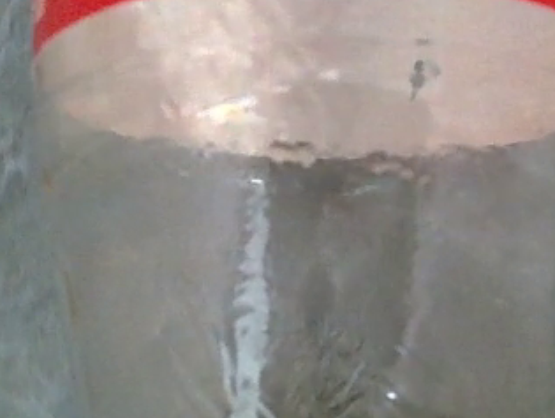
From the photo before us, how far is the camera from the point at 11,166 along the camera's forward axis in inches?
4.85

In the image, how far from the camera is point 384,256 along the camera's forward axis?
0.055 m

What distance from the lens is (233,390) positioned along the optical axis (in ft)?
0.175

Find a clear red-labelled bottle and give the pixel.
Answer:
[337, 263]

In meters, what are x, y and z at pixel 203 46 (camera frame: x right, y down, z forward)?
(-0.006, -0.013, 0.059)

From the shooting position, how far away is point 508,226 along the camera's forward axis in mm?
59

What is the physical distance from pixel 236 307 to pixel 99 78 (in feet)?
0.082

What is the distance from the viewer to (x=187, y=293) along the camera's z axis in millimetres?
56

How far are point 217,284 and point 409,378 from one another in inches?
0.67

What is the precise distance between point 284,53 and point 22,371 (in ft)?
0.280

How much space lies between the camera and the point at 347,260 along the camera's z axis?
0.179 feet

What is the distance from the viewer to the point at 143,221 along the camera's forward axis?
6.0cm

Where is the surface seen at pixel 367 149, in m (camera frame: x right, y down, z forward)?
(0.007, -0.005, 0.056)

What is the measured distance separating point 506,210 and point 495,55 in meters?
0.013

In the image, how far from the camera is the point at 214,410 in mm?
54
